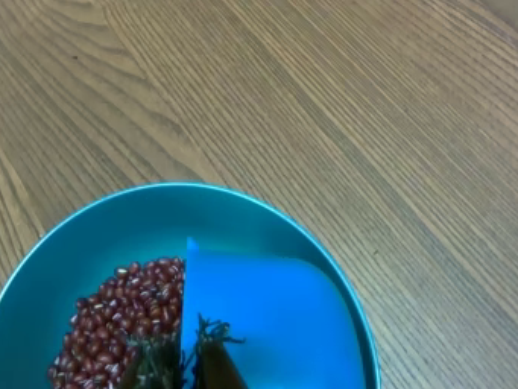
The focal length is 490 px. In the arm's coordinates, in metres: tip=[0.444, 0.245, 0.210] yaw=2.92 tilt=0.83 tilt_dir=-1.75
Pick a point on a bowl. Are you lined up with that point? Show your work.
Bowl: at (25, 319)
Going straight down, the gripper lands at: (214, 379)
Offset right in the picture ~ -0.087 m
Offset up in the picture ~ 0.024 m
Picture right, in the arm's axes = (cos(yaw), sin(yaw)) = (cos(2.92), sin(2.92)) = (-0.976, 0.220)
Picture up, in the arm's axes = (-sin(yaw), cos(yaw)) = (-0.220, -0.976)
Move = offset right * picture right + offset up * picture up = -0.087 * (-0.976, 0.220) + 0.024 * (-0.220, -0.976) = (0.080, -0.043) m
New position = tip + move = (0.444, 0.245) + (0.080, -0.043) = (0.524, 0.202) m
Distance to move = sqrt(0.080**2 + (-0.043)**2) = 0.091 m
Lined up (within 0.02 m)? 0.091 >= 0.02, so no
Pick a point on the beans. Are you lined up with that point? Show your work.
Beans: at (110, 342)
Going straight down, the gripper lands at: (214, 379)
Offset right in the picture ~ -0.052 m
Offset up in the picture ~ 0.017 m
Picture right, in the arm's axes = (cos(yaw), sin(yaw)) = (cos(2.92), sin(2.92)) = (-0.976, 0.220)
Picture up, in the arm's axes = (-sin(yaw), cos(yaw)) = (-0.220, -0.976)
Move = offset right * picture right + offset up * picture up = -0.052 * (-0.976, 0.220) + 0.017 * (-0.220, -0.976) = (0.047, -0.028) m
New position = tip + move = (0.444, 0.245) + (0.047, -0.028) = (0.491, 0.217) m
Distance to move = sqrt(0.047**2 + (-0.028)**2) = 0.055 m
Lined up (within 0.02 m)? 0.055 >= 0.02, so no
